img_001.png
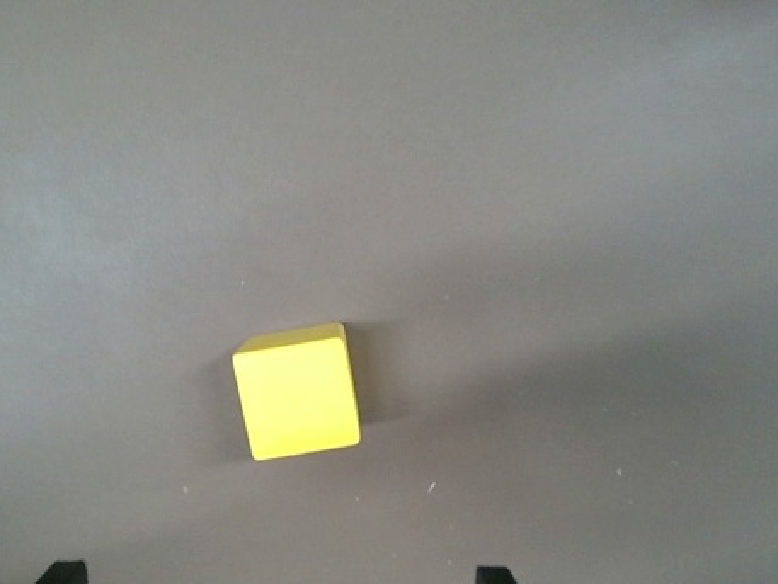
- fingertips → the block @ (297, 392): 13.2 cm
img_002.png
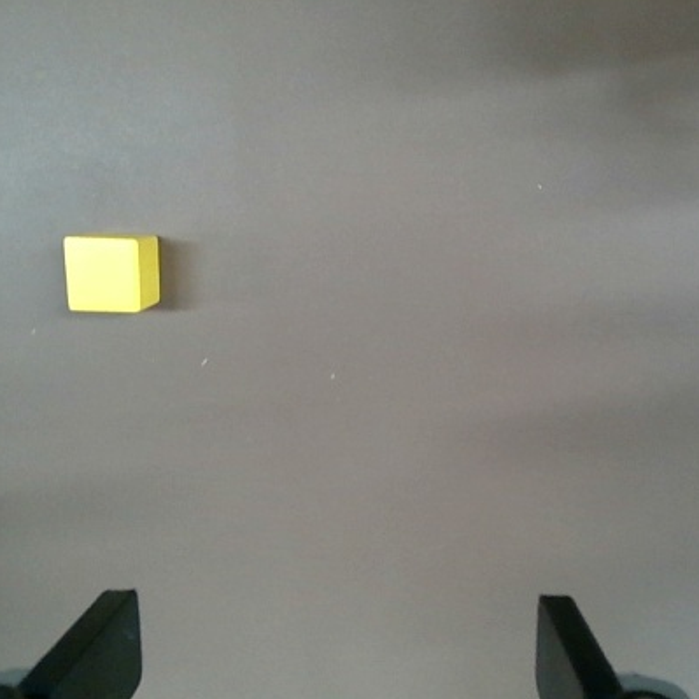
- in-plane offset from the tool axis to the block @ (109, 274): 17.6 cm left and 8.7 cm up
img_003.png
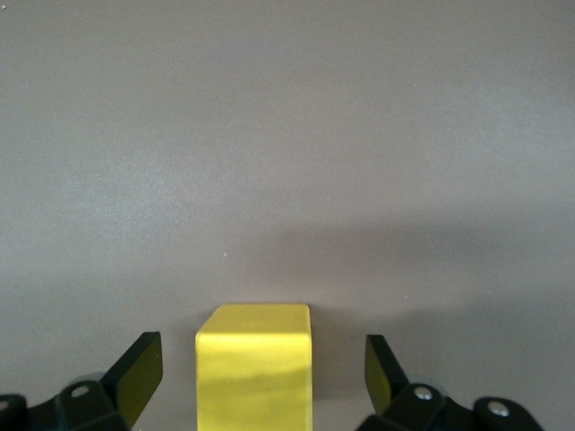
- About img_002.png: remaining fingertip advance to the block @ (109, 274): 30.7 cm
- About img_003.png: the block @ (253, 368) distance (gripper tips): 2.0 cm
